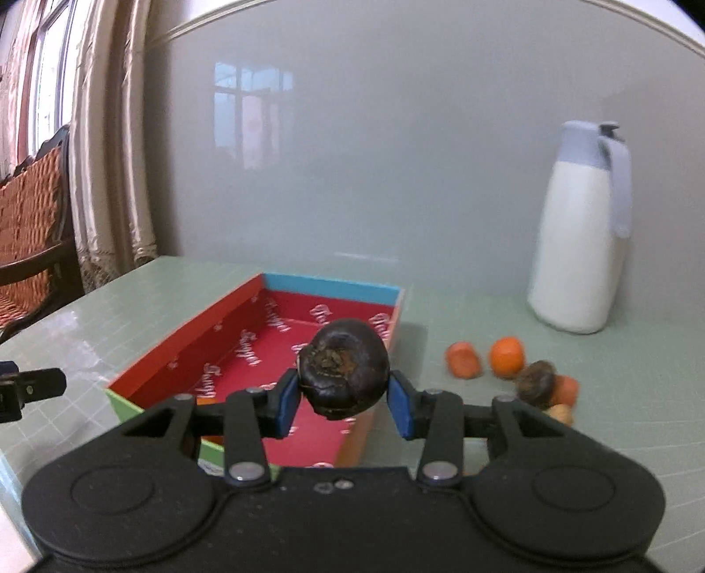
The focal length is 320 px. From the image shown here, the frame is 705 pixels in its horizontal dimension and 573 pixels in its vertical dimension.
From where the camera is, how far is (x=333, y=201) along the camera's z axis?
533mm

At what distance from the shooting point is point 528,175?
409 millimetres

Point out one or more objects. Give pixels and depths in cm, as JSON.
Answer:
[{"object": "dark brown round fruit", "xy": [343, 369], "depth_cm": 12.6}, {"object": "red-lined cardboard box", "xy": [185, 348], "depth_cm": 26.0}, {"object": "grey lid", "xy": [581, 145], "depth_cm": 27.5}]

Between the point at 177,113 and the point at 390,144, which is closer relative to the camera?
the point at 390,144

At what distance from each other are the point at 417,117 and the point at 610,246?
328mm

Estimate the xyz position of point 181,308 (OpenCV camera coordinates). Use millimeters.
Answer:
(-224, 12, 415)

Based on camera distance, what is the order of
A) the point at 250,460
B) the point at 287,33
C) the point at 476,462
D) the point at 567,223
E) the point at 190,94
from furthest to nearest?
1. the point at 190,94
2. the point at 287,33
3. the point at 567,223
4. the point at 476,462
5. the point at 250,460

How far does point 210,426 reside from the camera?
3.36 inches

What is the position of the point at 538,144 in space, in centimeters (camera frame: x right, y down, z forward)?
(28.9, -23.1, 38.4)

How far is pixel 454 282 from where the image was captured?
0.51 metres

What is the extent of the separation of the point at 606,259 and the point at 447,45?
379mm

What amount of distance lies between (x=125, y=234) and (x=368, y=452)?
2.360 feet

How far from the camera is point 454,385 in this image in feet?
0.92

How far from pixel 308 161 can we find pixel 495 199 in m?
0.31

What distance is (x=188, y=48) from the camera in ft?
1.61

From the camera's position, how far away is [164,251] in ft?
2.34

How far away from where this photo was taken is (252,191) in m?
0.58

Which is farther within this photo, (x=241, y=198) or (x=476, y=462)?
(x=241, y=198)
